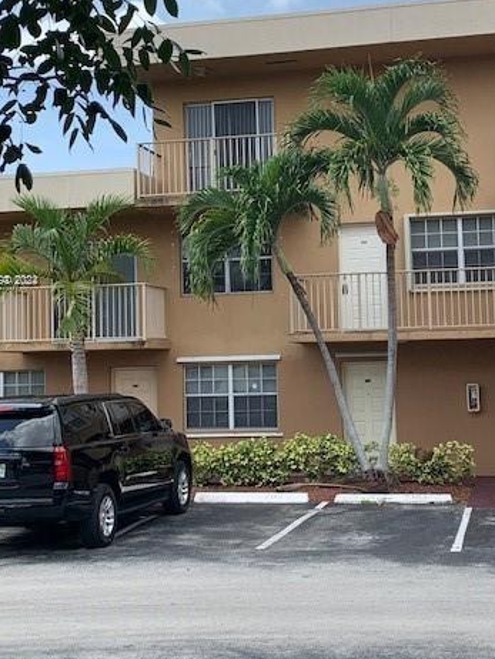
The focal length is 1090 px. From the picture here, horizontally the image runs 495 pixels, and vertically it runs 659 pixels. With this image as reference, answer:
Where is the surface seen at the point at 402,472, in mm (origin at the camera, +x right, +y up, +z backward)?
(2604, -2399, -18518)

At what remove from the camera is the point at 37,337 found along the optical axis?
70.7 ft

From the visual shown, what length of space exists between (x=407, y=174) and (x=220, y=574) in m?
11.7

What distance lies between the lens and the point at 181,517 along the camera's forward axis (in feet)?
51.8

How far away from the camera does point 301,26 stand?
20.6m

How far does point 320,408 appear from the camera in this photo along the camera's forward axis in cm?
2148

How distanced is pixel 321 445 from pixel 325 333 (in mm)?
2301

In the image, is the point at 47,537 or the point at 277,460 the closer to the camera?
the point at 47,537

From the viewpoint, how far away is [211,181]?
21.4 meters

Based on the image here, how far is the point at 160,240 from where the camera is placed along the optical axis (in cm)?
2235

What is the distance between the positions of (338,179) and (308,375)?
6.18m

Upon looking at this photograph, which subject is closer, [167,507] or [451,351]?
[167,507]

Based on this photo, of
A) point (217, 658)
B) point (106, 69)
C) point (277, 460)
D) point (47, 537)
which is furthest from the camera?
point (277, 460)

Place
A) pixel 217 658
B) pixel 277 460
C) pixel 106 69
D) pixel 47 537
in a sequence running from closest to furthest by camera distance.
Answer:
pixel 106 69, pixel 217 658, pixel 47 537, pixel 277 460

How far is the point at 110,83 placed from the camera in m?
4.97

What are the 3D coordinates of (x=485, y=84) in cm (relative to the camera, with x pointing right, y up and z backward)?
(460, 472, -2104)

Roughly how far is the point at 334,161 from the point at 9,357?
9649mm

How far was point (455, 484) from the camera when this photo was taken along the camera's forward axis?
1846 centimetres

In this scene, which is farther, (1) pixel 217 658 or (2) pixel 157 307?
(2) pixel 157 307

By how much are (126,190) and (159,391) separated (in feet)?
13.6

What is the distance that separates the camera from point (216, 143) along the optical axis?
21.4 meters

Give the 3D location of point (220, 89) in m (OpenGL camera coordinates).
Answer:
(-0.55, 4.90, -22.09)

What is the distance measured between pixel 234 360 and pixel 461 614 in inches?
498
